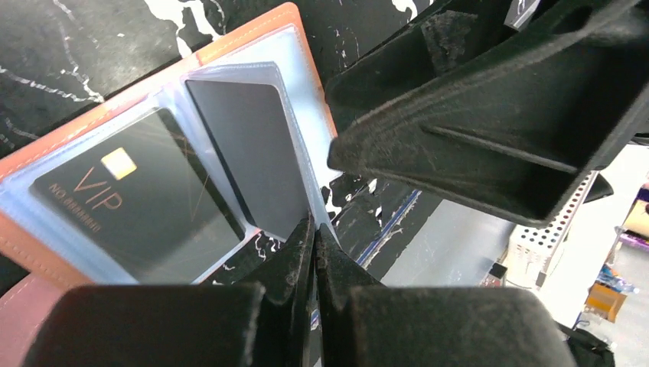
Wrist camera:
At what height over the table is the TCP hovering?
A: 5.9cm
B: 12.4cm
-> A
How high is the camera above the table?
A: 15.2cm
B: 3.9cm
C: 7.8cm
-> A
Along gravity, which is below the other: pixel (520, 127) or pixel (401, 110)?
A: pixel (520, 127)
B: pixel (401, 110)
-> B
